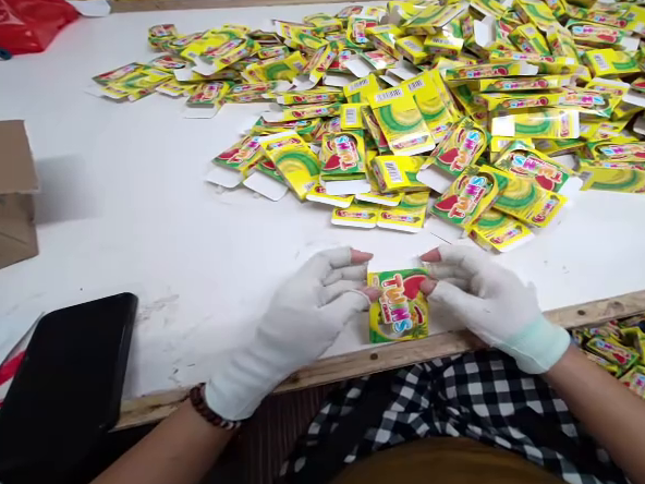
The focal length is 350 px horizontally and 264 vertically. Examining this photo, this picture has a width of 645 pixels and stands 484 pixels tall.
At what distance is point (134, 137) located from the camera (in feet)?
1.99

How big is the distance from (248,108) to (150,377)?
51.0 cm

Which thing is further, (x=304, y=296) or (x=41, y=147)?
(x=41, y=147)

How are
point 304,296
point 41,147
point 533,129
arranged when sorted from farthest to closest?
point 41,147 > point 533,129 > point 304,296

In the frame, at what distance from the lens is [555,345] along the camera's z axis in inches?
10.00

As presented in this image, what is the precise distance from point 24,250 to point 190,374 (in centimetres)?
27.4

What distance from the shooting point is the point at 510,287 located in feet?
0.92

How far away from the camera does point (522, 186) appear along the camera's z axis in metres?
0.37

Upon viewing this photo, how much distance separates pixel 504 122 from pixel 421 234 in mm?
226

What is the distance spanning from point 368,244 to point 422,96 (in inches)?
10.45

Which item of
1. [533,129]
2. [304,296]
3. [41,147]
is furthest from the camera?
[41,147]

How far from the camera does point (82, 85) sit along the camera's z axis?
726mm

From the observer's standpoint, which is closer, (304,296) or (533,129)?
(304,296)

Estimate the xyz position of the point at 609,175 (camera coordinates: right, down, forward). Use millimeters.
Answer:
(373, -110, 373)

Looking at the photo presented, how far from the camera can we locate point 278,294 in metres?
0.31

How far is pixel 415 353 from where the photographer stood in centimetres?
32.4

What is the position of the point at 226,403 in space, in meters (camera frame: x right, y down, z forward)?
(-0.058, 0.141, 0.284)

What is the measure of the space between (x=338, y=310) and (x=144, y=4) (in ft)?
3.92

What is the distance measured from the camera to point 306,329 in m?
0.28

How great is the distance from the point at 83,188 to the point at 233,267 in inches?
11.48

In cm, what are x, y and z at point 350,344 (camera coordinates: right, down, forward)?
(3.2, 12.9, 36.9)

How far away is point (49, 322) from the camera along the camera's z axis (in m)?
0.41
